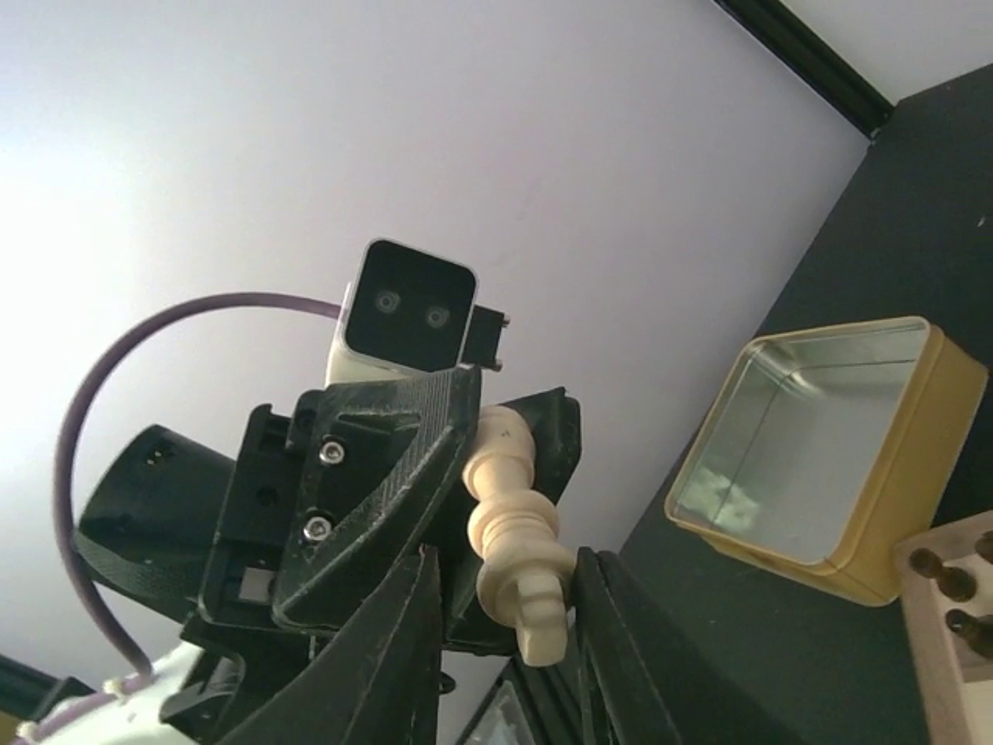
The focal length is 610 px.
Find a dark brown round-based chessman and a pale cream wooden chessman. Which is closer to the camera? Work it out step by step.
Dark brown round-based chessman: pixel (953, 581), depth ≈ 30.5 cm
Pale cream wooden chessman: pixel (525, 573), depth ≈ 9.1 cm
Compare the depths: 9.1 < 30.5
Closer: pale cream wooden chessman
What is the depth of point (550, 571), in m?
0.091
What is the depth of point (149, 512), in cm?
21.8
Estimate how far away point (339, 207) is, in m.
0.629
